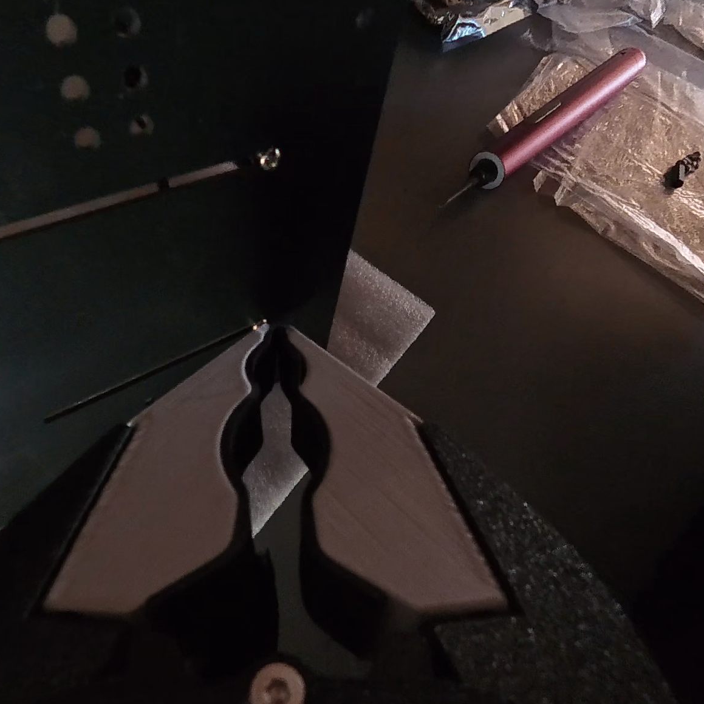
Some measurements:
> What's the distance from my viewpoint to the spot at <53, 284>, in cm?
Approximately 9.2 cm.
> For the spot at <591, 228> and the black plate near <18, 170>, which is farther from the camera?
The spot at <591, 228>.
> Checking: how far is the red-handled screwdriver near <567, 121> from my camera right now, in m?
Approximately 0.290 m.
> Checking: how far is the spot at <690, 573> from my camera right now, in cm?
Approximately 19.9 cm.
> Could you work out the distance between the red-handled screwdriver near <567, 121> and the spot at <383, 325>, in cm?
Approximately 16.9 cm.
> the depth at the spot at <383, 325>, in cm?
Approximately 21.4 cm.
